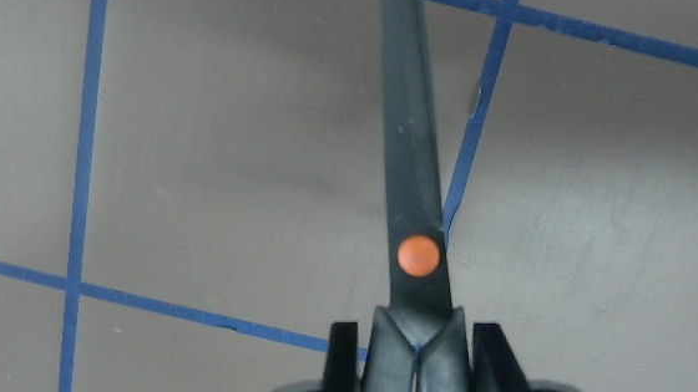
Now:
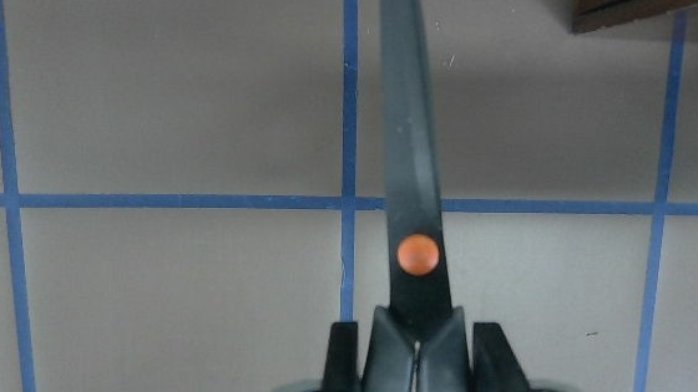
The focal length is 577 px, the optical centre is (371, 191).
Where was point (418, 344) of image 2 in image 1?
moved
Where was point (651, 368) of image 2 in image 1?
out of view
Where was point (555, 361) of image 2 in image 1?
out of view
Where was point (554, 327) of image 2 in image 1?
out of view
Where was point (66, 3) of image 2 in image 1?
out of view
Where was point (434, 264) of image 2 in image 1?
moved
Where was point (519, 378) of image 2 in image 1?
on the gripper
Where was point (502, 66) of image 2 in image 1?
out of view
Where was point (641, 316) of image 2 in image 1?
out of view
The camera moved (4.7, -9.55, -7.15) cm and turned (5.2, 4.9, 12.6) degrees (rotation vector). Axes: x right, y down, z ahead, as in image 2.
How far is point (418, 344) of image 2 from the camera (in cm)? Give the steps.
Match in image 1: it moved, so can't triangulate
Estimated depth ≈ 14.8 cm
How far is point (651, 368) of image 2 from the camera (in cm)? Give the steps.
Match in image 1: out of view, so can't triangulate
Estimated depth ≈ 46.0 cm
